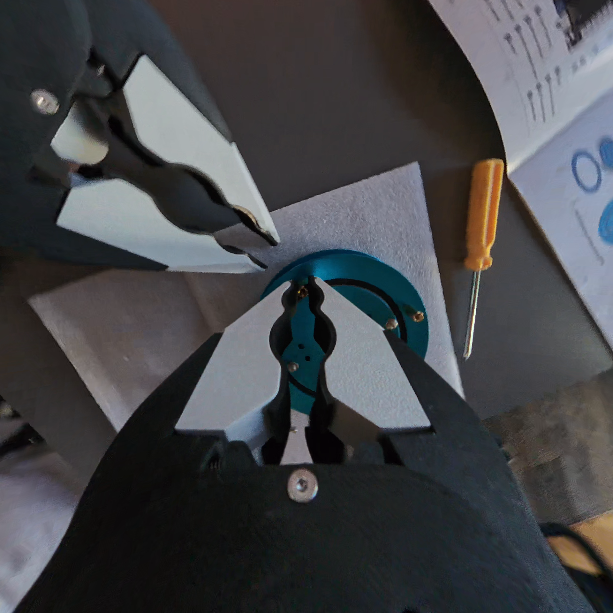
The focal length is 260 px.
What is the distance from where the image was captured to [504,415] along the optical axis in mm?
1119

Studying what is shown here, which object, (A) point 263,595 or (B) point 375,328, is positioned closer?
(A) point 263,595

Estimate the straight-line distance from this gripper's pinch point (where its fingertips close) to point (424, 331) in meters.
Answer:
0.089

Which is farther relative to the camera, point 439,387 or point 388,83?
point 388,83

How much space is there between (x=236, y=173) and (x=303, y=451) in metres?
0.221

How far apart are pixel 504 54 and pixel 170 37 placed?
0.561 feet

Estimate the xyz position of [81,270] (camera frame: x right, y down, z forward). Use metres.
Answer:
(-0.155, -0.025, 0.177)

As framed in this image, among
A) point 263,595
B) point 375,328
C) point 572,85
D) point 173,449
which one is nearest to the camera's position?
point 263,595

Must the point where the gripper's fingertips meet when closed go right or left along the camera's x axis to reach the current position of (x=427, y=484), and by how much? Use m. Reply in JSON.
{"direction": "right", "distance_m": 0.025}

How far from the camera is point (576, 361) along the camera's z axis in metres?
0.220

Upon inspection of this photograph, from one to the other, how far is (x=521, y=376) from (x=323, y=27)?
291mm

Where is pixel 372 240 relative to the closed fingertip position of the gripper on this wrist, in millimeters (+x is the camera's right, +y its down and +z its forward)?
(48, -34, 28)

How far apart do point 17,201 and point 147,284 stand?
10.2 cm

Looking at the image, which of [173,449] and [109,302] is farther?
[109,302]

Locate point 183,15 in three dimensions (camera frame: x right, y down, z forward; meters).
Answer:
(-0.069, -0.162, 0.144)

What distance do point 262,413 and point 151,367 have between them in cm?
17.0

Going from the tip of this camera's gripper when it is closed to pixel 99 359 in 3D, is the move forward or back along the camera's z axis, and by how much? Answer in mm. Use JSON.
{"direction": "forward", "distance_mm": 42}

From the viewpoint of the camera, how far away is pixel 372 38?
150 mm

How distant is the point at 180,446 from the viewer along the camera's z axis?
6.1 cm

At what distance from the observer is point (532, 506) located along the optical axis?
4.195 feet

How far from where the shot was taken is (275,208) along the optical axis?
17.4cm

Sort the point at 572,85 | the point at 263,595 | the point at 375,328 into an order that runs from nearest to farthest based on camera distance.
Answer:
the point at 263,595, the point at 375,328, the point at 572,85

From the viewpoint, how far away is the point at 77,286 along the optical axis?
0.588 ft

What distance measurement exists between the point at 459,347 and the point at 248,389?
0.197 metres

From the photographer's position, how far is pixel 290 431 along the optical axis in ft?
0.714

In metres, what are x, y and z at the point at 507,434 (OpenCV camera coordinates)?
(0.895, 0.570, 1.147)

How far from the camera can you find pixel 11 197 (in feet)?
0.267
